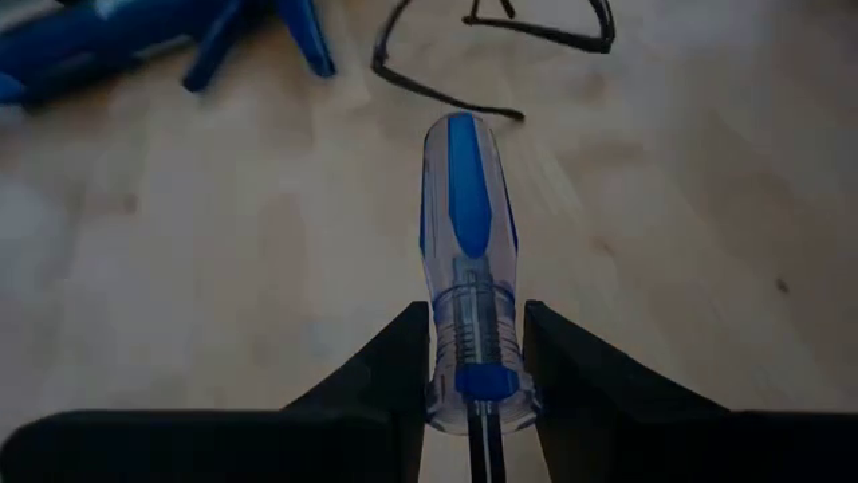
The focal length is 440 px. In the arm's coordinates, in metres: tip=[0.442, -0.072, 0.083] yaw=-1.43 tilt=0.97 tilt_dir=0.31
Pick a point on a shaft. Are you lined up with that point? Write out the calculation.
Shaft: at (485, 450)
Going straight down, the gripper lands at: (474, 316)
Gap right in the picture ≈ 0.002 m
Gap up in the picture ≈ -0.034 m
Picture right, in the arm's axes = (cos(yaw), sin(yaw)) = (cos(-1.43), sin(-1.43)) = (0.140, -0.990)
Picture up, in the arm's axes = (-sin(yaw), cos(yaw)) = (0.990, 0.140)
Move = gap right × picture right + gap up × picture up = 0.002 × (0.140, -0.990) + (-0.034) × (0.990, 0.140) = (-0.033, -0.007) m
Goal = tip + move = (0.442, -0.072) + (-0.033, -0.007) = (0.409, -0.079) m
Length of the move = √((-0.033)² + (-0.007)²) = 0.034 m
Lined up (within 0.02 m)? 0.034 ≥ 0.02, so no
